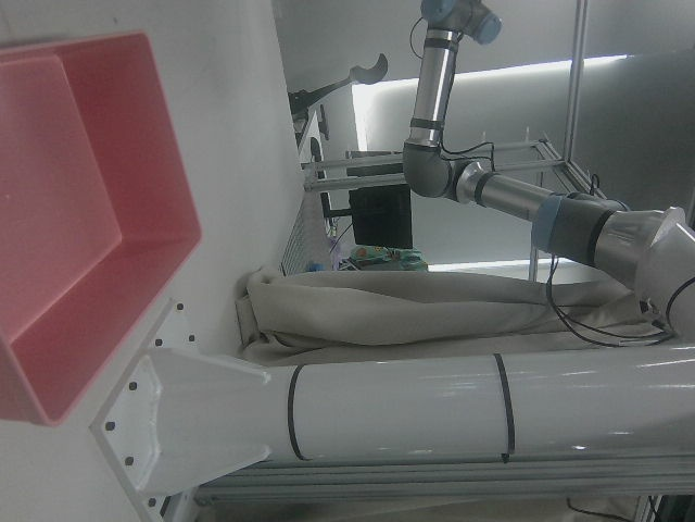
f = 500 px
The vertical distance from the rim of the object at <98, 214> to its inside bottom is 9.7cm.
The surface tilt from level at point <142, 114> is 88 degrees.
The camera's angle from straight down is 83 degrees.
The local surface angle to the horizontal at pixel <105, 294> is 88 degrees.
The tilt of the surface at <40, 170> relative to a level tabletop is 1 degree.
